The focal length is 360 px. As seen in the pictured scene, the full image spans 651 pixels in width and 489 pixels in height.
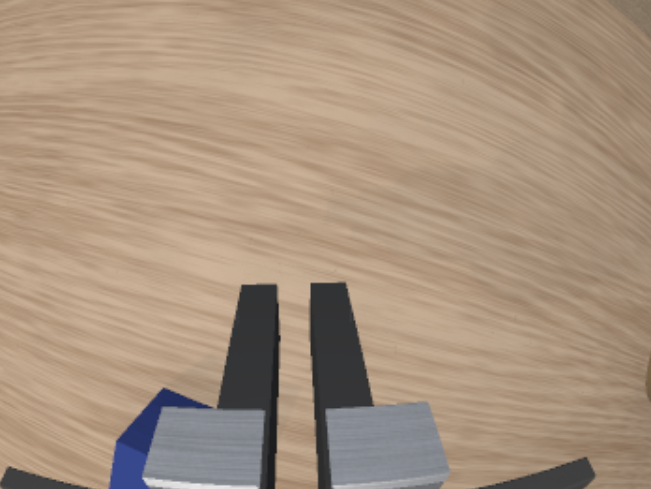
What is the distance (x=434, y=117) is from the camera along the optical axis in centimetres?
18.5

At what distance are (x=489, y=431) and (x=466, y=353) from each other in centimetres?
6.2

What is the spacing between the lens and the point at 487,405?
190 mm

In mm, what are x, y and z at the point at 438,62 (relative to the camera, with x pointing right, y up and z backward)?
(68, 107, -185)

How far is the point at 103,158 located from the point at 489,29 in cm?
24.9

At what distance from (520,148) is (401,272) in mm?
108

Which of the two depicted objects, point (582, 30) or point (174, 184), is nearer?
point (174, 184)

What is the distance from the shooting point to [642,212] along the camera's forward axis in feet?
0.656

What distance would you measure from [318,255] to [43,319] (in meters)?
0.174

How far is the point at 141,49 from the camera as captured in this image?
17.1cm

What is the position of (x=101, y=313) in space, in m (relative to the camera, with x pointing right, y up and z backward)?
(-0.127, -0.037, -0.171)

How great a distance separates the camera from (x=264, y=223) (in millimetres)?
178

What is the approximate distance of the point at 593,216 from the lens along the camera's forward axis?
195 millimetres

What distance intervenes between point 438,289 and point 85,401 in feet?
0.734

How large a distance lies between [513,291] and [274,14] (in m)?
0.211

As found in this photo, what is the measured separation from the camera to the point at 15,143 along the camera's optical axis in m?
0.164

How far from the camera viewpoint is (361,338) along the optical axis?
18.3cm

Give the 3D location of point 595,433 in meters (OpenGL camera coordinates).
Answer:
(0.225, -0.139, -0.200)

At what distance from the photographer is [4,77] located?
162 mm
